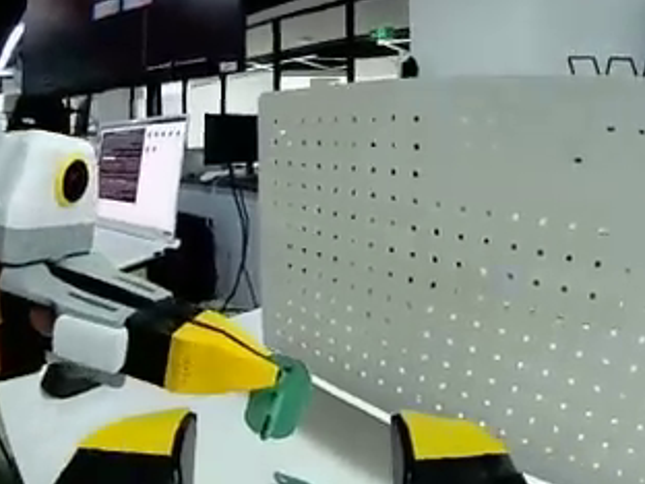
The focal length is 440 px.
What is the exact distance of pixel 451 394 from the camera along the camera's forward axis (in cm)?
41.3

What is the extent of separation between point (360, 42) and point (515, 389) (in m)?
4.061

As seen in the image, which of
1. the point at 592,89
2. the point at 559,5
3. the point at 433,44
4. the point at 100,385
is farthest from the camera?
the point at 433,44

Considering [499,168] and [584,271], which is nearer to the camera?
[584,271]

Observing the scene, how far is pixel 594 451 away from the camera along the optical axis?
305mm

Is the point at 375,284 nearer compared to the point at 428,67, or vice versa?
the point at 375,284

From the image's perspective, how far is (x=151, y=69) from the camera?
677 millimetres

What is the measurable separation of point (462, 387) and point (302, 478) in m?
0.178

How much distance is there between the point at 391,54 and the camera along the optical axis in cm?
375.5

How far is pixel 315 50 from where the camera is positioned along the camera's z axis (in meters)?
4.236

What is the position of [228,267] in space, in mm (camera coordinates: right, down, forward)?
(-575, 163, 2652)

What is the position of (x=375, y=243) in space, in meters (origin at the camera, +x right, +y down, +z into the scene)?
(0.055, 0.001, 0.453)

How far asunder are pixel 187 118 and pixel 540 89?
2.127ft

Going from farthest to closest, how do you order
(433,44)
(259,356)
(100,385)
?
(433,44) > (100,385) > (259,356)

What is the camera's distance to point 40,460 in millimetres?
350

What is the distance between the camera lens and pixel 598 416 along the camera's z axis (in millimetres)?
302

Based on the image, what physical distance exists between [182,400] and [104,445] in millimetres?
465

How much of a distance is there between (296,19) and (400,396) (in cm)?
473.9

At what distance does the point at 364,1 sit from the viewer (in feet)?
12.342

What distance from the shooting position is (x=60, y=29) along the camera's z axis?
2.398ft

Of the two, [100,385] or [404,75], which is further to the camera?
[404,75]

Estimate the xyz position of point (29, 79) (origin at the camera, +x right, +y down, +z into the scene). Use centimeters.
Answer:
(-67.0, -36.8, 79.1)

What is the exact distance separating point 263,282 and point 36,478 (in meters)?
0.393
